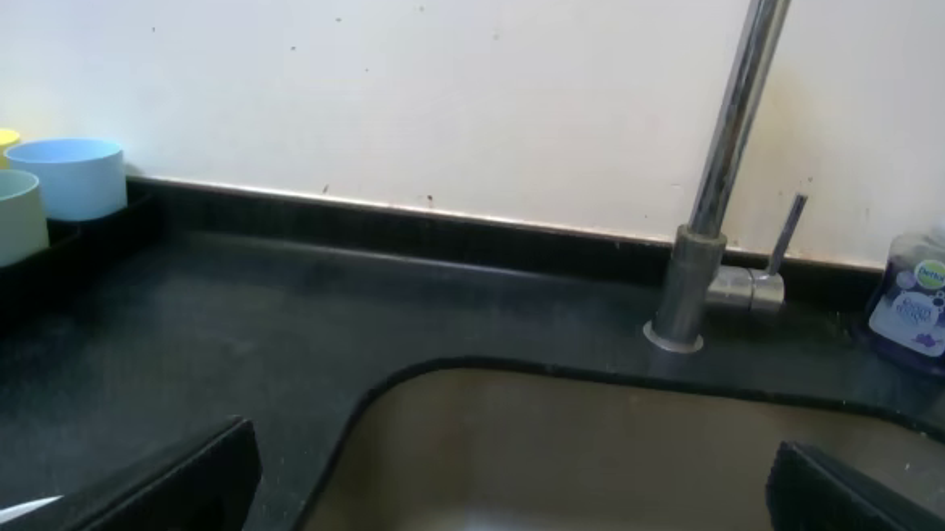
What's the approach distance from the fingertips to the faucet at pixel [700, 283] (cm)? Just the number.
28.1
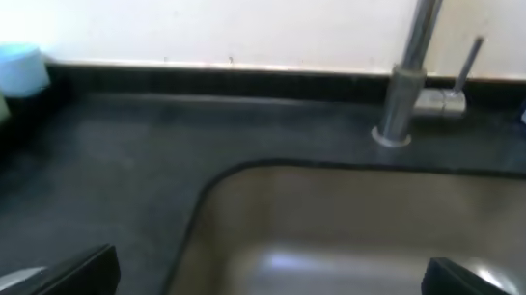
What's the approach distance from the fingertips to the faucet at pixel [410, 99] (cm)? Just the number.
28.5
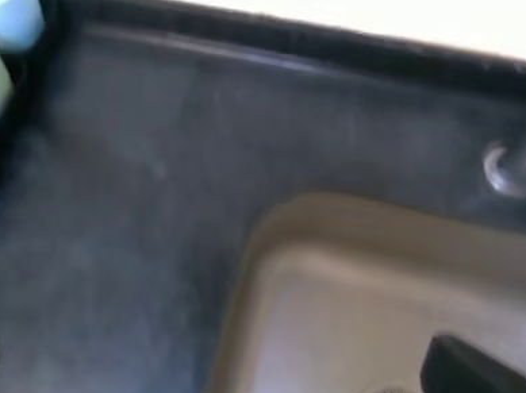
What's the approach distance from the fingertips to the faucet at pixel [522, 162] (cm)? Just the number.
28.3
